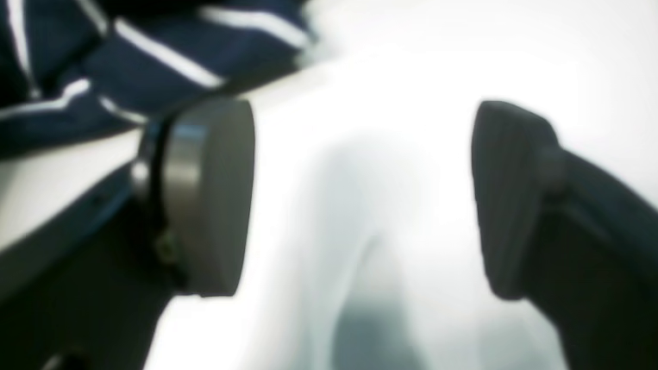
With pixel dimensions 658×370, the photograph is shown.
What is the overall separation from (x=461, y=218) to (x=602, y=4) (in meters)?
0.098

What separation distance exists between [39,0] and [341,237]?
0.139 metres

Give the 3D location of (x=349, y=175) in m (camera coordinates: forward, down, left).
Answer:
(0.153, -0.003, -0.007)

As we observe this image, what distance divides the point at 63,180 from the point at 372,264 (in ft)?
0.352

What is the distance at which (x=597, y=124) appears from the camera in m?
0.151

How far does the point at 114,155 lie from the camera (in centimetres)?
16.5

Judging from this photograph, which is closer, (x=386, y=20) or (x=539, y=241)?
(x=539, y=241)

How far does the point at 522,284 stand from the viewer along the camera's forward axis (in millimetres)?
86

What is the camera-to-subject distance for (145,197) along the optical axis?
0.081 meters

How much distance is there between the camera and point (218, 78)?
16.3cm

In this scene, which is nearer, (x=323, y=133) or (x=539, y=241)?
(x=539, y=241)

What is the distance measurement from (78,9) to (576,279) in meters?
0.184

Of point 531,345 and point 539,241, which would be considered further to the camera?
point 531,345

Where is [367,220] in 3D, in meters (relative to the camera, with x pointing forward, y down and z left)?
(0.149, 0.011, -0.013)

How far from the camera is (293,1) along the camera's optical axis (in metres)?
0.172

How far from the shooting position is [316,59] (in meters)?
0.166

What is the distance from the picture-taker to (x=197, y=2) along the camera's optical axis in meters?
0.177

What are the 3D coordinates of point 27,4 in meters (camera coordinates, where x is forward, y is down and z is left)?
(0.173, -0.065, 0.108)

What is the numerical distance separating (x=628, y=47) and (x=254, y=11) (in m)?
0.134

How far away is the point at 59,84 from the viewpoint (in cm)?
17.3
